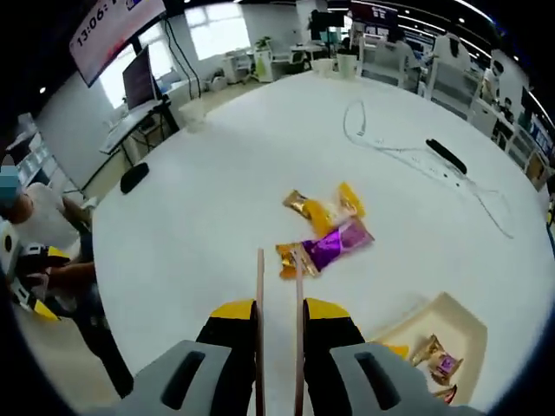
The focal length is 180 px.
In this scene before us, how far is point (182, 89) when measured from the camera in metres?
1.38

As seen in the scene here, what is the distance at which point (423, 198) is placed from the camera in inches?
8.70

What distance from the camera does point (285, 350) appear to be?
14.7 cm

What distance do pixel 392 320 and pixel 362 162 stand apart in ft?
0.80

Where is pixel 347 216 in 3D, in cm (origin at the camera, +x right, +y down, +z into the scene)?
(8.1, 0.2, 21.1)

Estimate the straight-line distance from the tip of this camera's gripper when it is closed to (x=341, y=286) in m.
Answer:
0.08

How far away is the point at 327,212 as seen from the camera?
0.693ft

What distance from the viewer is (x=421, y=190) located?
0.755 ft

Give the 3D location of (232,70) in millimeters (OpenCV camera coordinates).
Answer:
(-1047, -3204, 3062)

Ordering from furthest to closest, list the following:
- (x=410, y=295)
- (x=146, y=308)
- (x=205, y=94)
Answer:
(x=205, y=94), (x=146, y=308), (x=410, y=295)

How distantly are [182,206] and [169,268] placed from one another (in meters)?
0.11

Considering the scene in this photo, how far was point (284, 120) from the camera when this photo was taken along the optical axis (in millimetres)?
393

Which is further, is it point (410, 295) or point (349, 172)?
point (349, 172)

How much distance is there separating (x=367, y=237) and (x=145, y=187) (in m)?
0.45

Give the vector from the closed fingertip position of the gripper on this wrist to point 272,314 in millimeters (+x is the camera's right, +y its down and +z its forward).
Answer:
(-19, 49, 44)

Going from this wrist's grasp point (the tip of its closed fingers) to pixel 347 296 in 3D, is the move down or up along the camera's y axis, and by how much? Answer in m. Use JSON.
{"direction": "down", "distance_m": 0.032}

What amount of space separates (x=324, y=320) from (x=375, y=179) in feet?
0.79

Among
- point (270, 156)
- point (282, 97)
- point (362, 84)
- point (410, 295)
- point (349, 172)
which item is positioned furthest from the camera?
point (362, 84)

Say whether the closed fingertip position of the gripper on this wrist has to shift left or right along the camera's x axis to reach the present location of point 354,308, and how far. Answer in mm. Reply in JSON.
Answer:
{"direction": "right", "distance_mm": 66}

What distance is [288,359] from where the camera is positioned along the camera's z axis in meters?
0.14

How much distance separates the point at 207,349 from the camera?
49mm

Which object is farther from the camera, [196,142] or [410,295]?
[196,142]

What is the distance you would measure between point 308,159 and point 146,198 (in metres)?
0.34

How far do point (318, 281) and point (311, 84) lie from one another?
0.69m

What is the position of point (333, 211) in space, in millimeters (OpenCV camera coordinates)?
(64, -3, 212)

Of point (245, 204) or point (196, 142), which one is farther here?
point (196, 142)

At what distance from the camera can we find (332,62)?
24.26 inches
